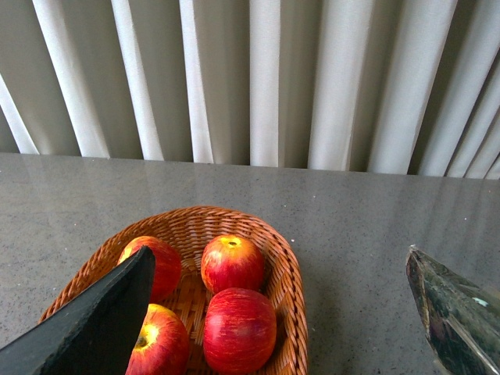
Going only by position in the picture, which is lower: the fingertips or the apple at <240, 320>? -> the apple at <240, 320>
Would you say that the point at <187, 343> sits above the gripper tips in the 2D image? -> no
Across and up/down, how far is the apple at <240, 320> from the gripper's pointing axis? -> 17 mm left, 150 mm down
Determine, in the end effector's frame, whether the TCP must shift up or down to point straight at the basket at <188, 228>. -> down
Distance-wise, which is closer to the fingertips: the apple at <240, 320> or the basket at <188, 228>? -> apple
